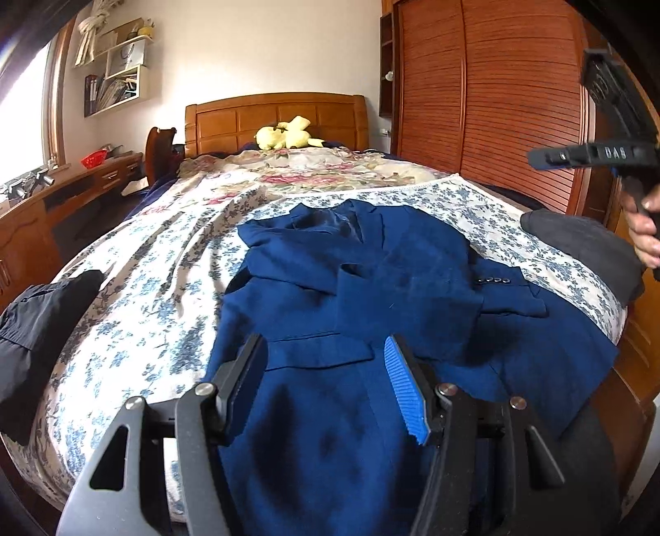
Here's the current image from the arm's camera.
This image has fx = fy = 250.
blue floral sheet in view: yes
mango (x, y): not found
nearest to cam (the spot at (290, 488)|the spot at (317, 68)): the spot at (290, 488)
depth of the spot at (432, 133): 1.26 metres
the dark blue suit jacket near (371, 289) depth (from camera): 0.22 metres
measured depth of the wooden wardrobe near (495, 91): 0.71 metres
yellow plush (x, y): (280, 137)
